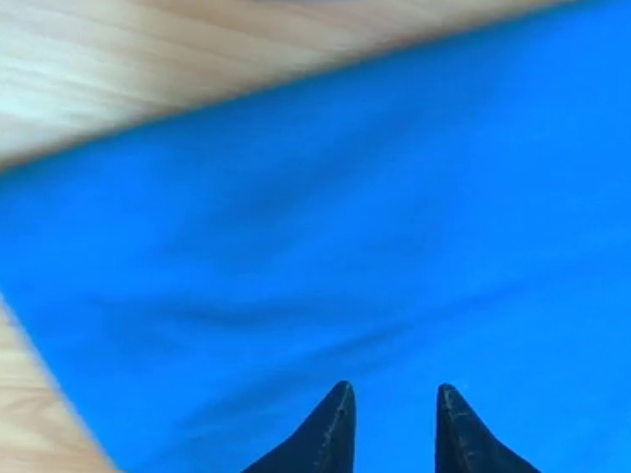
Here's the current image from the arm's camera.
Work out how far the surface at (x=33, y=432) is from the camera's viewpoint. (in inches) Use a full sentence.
From the lens, the surface at (x=33, y=432) is about 8.8 inches away.
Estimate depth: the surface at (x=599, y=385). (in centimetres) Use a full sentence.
In this image, the depth of the surface at (x=599, y=385) is roughly 26.3 centimetres.
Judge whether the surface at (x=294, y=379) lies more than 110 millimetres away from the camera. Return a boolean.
True
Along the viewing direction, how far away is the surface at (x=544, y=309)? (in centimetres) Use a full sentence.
In camera coordinates, the surface at (x=544, y=309) has a depth of 23.9 centimetres.
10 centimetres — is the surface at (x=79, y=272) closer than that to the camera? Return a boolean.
False
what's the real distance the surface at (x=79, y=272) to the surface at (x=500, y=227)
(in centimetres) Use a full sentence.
distance from the surface at (x=79, y=272) to the surface at (x=500, y=227) is roughly 13.1 centimetres
